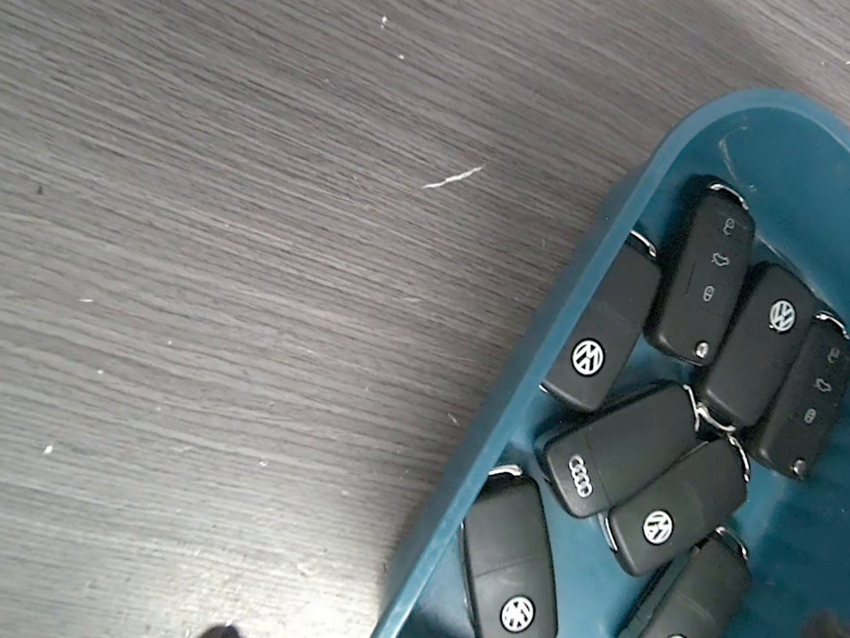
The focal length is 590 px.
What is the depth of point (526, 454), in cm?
22.9
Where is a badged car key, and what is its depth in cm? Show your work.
Position in the image: (610, 454)
Edges: (554, 486), (695, 416)
Size in pixels = √((695 − 554)² + (486 − 416)²) = 157 px
Real size ≈ 6.4 cm
Distance from the camera = focal length × real size ÷ size in pixels = 590 × 6.4 ÷ 157 = 24.1 cm
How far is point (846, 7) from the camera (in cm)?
27.5
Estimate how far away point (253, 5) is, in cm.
20.0
